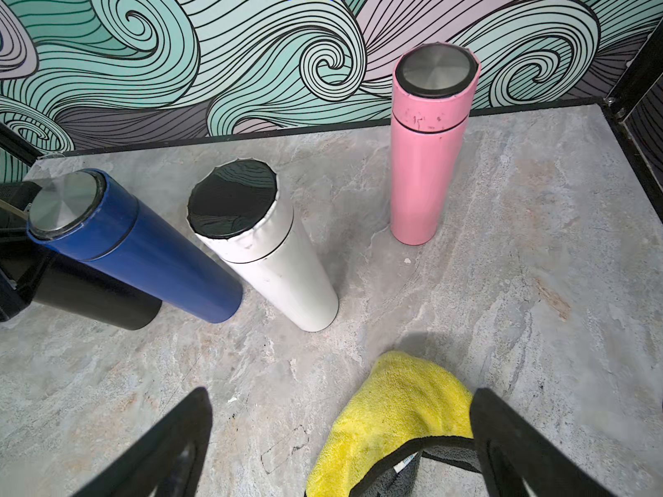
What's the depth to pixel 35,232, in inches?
7.9 inches.
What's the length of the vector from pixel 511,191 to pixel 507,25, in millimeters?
227 millimeters.
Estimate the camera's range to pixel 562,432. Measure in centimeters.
27.6 centimeters.
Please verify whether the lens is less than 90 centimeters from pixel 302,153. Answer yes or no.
Yes.
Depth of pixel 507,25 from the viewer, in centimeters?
40.0 centimeters.
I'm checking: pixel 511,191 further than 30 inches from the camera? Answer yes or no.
No.
